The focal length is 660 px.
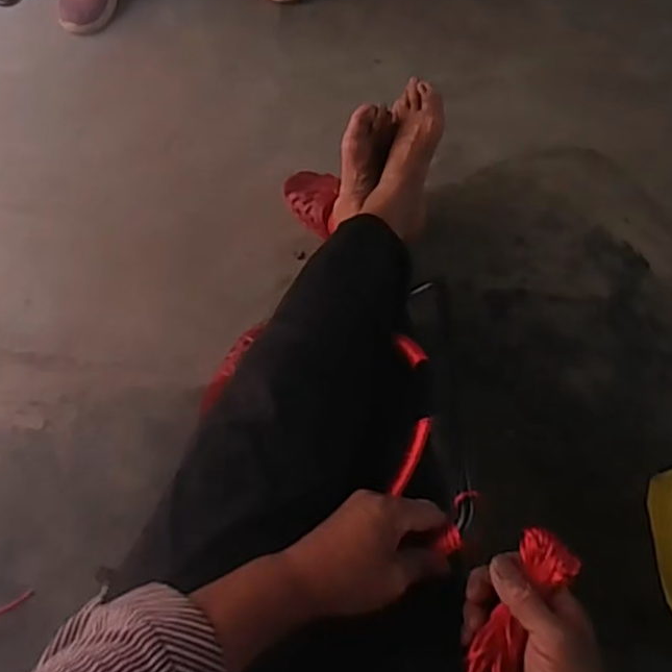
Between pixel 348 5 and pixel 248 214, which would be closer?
pixel 248 214

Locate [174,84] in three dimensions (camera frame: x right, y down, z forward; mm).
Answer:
(-274, -433, 1073)

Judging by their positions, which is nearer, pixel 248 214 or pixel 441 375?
pixel 441 375

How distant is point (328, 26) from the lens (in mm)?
1165

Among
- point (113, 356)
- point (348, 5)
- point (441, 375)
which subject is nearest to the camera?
point (441, 375)

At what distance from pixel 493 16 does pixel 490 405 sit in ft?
2.269

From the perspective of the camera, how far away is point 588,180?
3.365 feet

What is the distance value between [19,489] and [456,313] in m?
0.631

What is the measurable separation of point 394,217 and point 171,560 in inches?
20.56

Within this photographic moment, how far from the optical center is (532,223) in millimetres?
1015

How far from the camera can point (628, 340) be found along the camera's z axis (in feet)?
3.019

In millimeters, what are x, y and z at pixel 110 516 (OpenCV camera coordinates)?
(-284, 215, 882)

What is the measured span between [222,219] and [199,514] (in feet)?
1.956

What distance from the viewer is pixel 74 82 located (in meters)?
1.094

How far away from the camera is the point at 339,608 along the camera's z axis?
469mm

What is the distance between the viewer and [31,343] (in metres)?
0.951

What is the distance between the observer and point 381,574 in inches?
19.11

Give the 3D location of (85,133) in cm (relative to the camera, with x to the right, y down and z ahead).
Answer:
(-41.4, -34.3, 106.1)

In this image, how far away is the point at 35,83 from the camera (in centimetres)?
109.8

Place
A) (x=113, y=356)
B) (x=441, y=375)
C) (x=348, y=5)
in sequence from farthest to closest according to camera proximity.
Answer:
(x=348, y=5) > (x=113, y=356) > (x=441, y=375)

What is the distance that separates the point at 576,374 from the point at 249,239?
50.5cm

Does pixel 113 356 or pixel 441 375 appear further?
pixel 113 356

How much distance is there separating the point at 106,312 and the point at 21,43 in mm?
571
